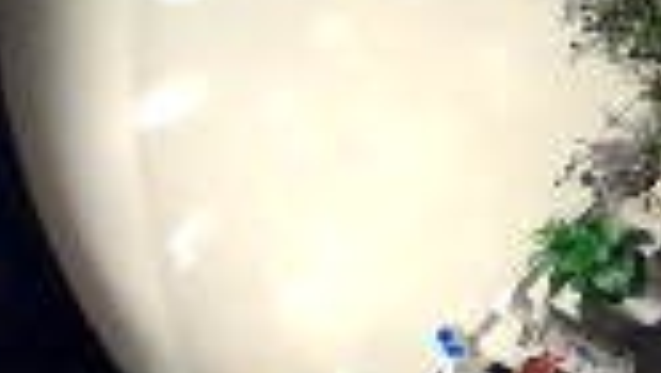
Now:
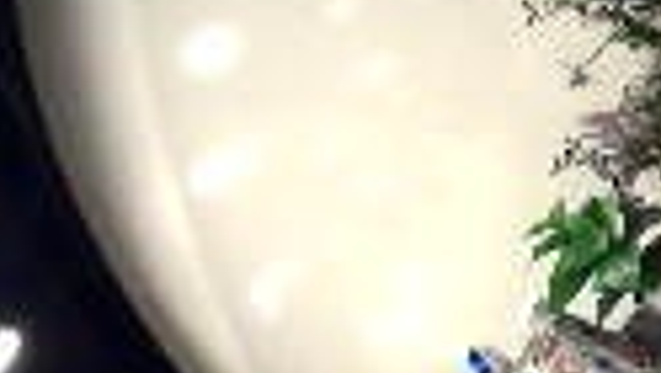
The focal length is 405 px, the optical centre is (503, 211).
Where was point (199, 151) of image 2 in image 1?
[172, 91]
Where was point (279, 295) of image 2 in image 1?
[225, 251]
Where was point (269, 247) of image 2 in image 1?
[227, 201]
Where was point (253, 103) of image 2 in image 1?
[250, 56]
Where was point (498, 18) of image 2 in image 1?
[530, 40]
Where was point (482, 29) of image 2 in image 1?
[513, 45]
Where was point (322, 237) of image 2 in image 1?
[291, 200]
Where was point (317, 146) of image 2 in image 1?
[311, 112]
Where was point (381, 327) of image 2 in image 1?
[331, 296]
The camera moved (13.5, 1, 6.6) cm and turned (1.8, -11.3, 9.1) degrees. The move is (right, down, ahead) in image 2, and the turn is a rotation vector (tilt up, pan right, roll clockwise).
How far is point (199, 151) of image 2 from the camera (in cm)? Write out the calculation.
Same point in image 1: (172, 91)
Lens distortion: too large to triangulate
Depth by eye ~ 105.6 cm
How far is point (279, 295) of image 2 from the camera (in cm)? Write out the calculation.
Same point in image 1: (225, 251)
Lens distortion: too large to triangulate
Depth by eye ~ 135.0 cm
